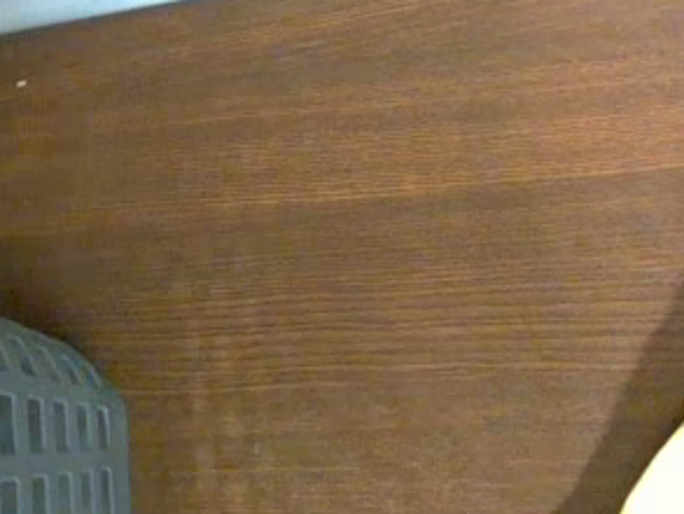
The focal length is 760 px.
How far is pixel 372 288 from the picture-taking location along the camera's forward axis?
432 millimetres

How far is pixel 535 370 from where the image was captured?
402mm

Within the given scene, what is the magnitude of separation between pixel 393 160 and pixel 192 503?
229 mm

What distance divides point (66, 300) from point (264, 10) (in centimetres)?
22.5

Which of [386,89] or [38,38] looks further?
[38,38]

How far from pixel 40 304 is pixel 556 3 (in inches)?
14.41

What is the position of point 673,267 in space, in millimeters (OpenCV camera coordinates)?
(172, 6, 397)

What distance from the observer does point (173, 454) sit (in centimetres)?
43.8

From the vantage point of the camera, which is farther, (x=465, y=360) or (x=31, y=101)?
(x=31, y=101)

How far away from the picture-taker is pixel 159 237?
1.545ft

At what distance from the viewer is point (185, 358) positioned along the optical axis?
1.474 ft

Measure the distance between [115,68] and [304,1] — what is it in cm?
13.5

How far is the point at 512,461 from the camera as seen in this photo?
0.395 metres

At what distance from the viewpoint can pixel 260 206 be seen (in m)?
0.459

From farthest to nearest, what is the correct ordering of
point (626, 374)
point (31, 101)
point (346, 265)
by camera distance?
point (31, 101) > point (346, 265) > point (626, 374)

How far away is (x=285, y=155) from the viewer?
462 mm

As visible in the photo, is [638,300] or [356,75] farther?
[356,75]

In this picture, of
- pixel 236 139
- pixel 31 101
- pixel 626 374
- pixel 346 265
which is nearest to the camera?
pixel 626 374

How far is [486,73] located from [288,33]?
5.04 inches

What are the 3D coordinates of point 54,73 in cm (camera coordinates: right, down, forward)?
(-19.8, -12.6, 51.6)

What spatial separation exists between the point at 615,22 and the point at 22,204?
0.387 meters

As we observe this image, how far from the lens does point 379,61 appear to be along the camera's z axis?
0.460 m

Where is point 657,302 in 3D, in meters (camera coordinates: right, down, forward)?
(0.163, 0.024, 0.395)
